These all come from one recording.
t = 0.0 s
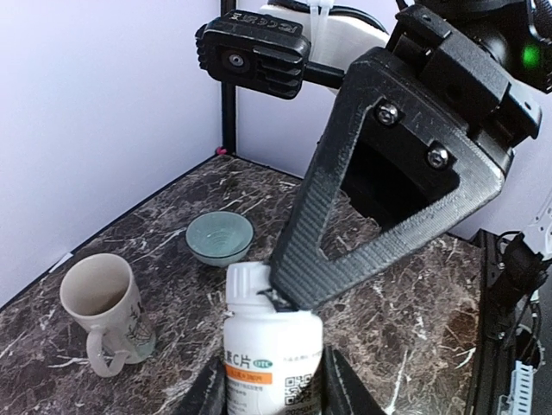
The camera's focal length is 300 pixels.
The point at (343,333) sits 396 mm from the camera.
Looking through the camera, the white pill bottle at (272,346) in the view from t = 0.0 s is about 81 mm away.
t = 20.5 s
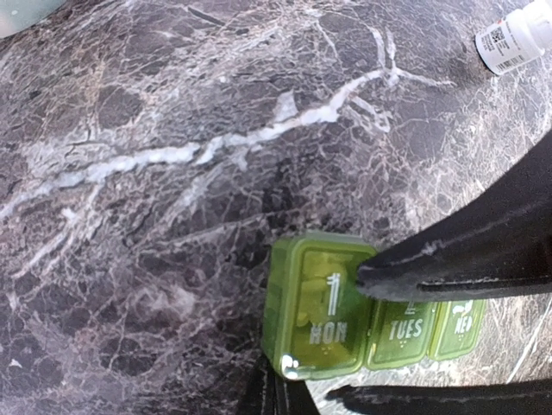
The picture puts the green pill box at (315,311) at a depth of 75 mm.
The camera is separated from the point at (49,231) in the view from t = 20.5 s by 79 mm.
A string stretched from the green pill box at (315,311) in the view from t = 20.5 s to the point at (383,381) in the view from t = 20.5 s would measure 69 mm.
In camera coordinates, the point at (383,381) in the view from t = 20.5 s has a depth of 108 mm.
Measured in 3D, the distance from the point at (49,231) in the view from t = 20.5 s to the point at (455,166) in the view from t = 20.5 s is 173 mm.
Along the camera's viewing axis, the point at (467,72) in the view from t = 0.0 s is 69 mm out.
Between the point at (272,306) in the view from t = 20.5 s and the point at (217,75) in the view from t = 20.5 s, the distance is 79 mm.
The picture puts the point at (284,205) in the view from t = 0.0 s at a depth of 631 mm.
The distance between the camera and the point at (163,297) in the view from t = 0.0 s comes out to 435 mm.
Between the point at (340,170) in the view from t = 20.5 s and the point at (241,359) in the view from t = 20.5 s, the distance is 76 mm.
